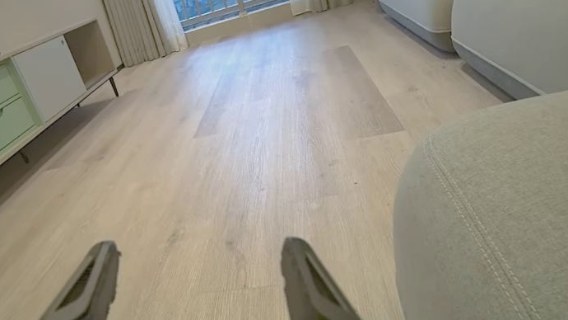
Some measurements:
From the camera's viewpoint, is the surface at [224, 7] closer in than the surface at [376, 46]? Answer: no
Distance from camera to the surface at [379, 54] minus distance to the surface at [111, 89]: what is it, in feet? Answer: -2.7 ft
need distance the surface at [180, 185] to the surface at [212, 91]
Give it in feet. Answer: 3.3 ft
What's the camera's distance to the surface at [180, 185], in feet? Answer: 4.2 ft
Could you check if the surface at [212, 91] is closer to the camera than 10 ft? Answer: yes
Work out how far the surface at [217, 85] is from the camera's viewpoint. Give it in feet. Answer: 7.4 ft
